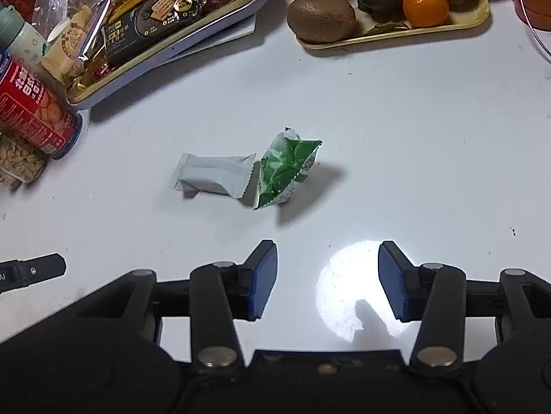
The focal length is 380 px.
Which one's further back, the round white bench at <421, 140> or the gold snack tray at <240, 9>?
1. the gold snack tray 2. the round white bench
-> 1
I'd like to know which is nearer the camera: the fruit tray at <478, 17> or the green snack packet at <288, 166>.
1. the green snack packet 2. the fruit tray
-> 1
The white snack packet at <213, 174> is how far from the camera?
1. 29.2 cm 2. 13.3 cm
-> 1
